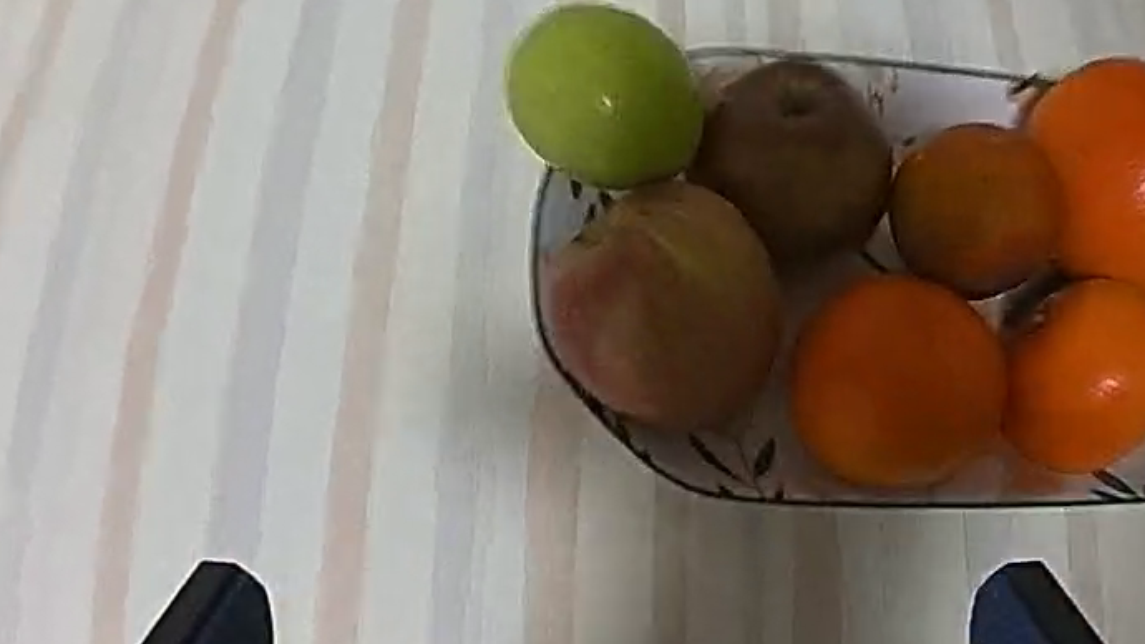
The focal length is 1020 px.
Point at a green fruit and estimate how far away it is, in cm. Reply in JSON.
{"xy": [604, 95], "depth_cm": 27.8}
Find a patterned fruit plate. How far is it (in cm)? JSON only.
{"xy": [752, 463], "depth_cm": 29.6}
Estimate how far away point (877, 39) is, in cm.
38.1
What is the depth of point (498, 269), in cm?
33.5
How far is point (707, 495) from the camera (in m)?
0.283
